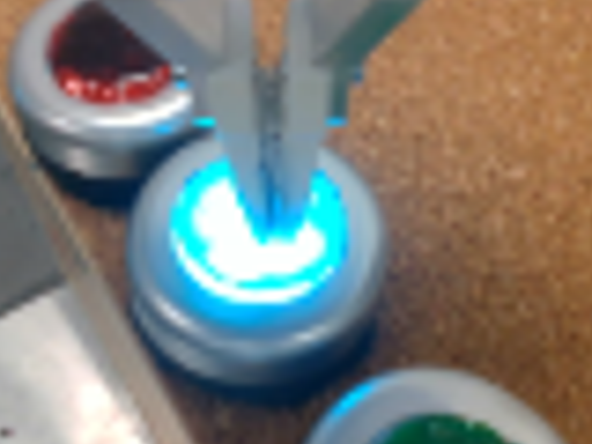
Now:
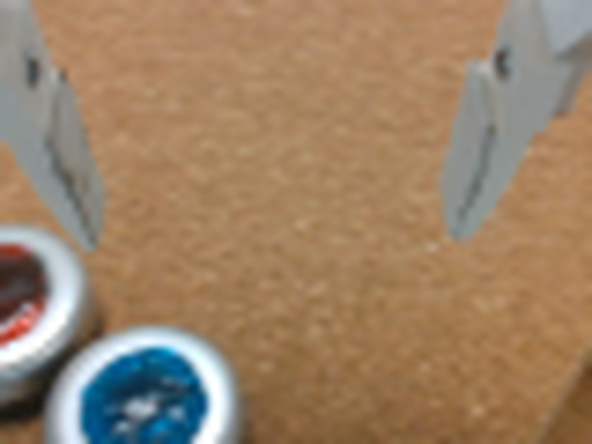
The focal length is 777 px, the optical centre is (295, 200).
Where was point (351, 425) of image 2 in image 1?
[516, 348]
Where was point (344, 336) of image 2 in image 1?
[536, 238]
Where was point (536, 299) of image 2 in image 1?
out of view
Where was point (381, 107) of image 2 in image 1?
out of view
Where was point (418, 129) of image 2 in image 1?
out of view
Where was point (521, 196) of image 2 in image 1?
out of view
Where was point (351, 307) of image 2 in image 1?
[556, 205]
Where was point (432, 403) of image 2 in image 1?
out of view
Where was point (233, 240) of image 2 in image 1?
[422, 85]
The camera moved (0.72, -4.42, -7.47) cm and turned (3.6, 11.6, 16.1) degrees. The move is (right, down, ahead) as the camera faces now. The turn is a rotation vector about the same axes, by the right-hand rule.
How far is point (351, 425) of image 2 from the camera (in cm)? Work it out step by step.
In image 1: (516, 348)
Lens distortion: small
Without the rotation = (516, 348) rotated by (-3.6, -11.6, -16.1) degrees = (394, 348)
Shift in y = 348 - 425 = -77 px
Pixels from centre = 348 - 200 = 148 px
Depth = (focal length · move down - pixels from centre · move ahead) / shift = (777 · (-4.42) - 148 · (-7.47)) / (-77) = (-3434.34 - (-1105.56)) / (-77) = -2328.78 / (-77) = 30.2 cm
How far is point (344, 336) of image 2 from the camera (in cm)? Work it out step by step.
In image 1: (536, 238)
Lens distortion: small
Without the rotation = (536, 238) rotated by (-3.6, -11.6, -16.1) degrees = (382, 240)
Shift in y = 240 - 336 = -96 px
Pixels from centre = 240 - 200 = 40 px
Depth = (focal length · move down - pixels from centre · move ahead) / shift = (777 · (-4.42) - 40 · (-7.47)) / (-96) = (-3434.34 - (-298.8)) / (-96) = -3135.54 / (-96) = 32.7 cm
